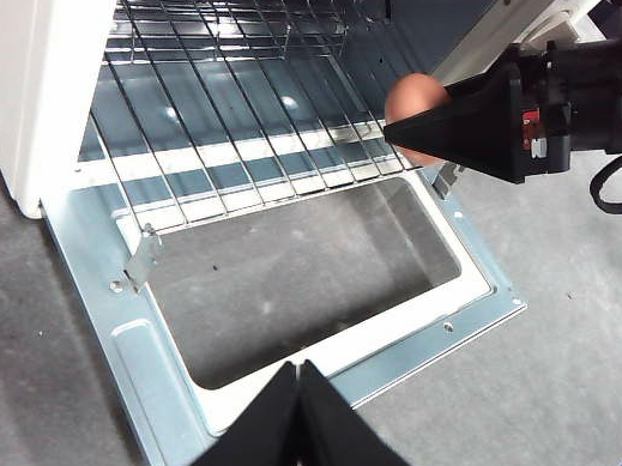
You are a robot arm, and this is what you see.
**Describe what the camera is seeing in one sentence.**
A black robot gripper holds a rounded orange-pink object by the wire rack of a toaster-oven-like appliance with its door folded down, above a grey floor, with another dark gripper part at the bottom edge.

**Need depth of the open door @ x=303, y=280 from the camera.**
372mm.

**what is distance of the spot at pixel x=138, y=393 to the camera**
263mm.

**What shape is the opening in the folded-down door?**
Rectangle with rounded corners

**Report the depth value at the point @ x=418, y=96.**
337mm.

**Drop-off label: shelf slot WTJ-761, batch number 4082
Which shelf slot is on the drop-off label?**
The shelf slot is WTJ-761.

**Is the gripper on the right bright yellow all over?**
No, that gripper is mostly black.

